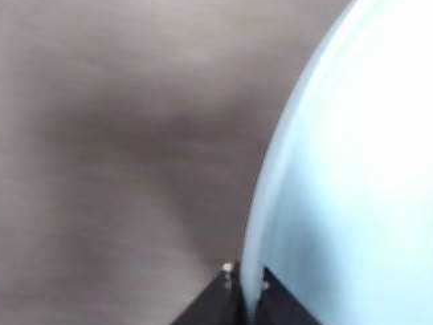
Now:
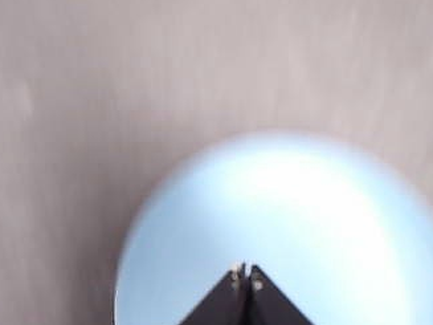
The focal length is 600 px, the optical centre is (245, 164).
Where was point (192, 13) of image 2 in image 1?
out of view
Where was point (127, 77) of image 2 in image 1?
out of view
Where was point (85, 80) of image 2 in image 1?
out of view
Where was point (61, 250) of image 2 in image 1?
out of view
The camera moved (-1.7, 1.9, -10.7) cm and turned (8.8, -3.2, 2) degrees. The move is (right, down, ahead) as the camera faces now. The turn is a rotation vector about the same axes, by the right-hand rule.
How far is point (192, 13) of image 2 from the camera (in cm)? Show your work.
In image 1: out of view, so can't triangulate
Estimated depth ~ 47.8 cm
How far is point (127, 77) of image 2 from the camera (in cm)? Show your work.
In image 1: out of view, so can't triangulate
Estimated depth ~ 44.2 cm
